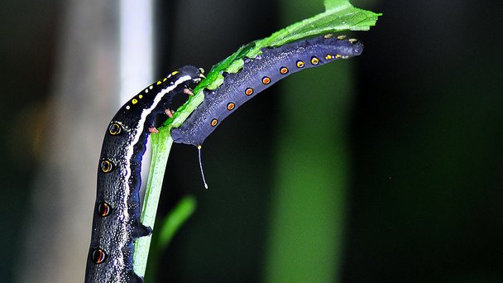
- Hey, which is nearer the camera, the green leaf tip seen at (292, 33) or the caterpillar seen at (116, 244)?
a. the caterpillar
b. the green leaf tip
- b
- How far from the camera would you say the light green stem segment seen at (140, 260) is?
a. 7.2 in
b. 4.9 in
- b
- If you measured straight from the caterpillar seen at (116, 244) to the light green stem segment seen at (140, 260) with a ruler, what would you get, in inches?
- 0.5 in
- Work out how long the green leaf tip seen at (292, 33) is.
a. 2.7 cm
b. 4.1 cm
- b
